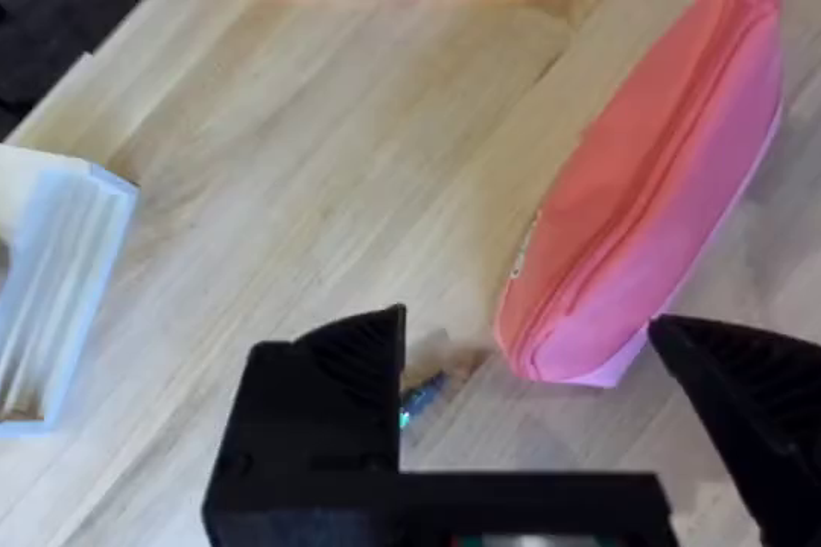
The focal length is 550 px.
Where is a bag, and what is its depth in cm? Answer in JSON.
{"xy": [652, 198], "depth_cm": 24.7}
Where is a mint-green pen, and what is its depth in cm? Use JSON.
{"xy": [421, 398], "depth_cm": 32.7}
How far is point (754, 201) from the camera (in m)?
0.322
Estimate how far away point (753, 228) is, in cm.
31.9
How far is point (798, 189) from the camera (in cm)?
31.9
